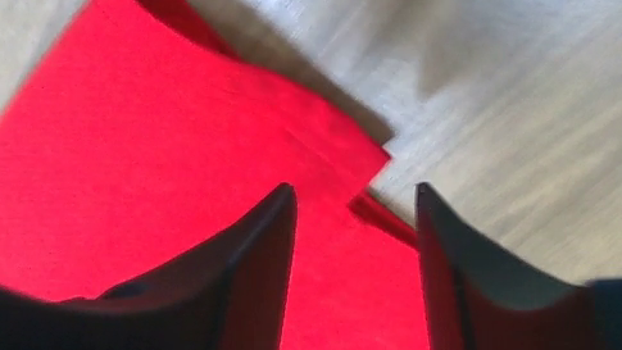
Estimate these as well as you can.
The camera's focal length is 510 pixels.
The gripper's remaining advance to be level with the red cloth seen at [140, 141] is 1.4 in.
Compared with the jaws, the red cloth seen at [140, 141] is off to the left.
